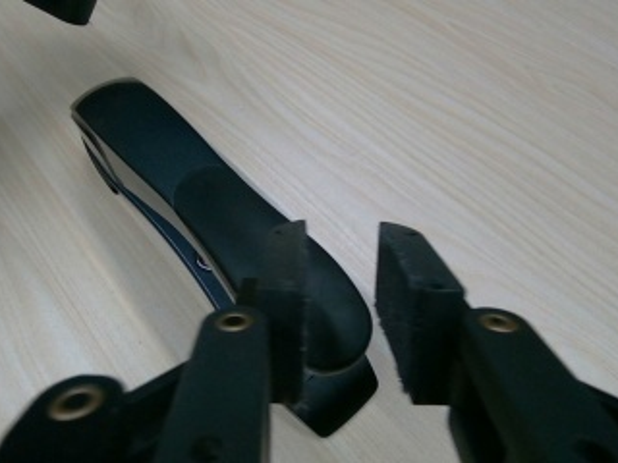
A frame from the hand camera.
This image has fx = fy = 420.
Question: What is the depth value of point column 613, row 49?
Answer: About 33.5 centimetres.

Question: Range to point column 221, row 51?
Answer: About 33.6 centimetres.

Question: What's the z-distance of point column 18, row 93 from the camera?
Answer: About 31.3 centimetres.

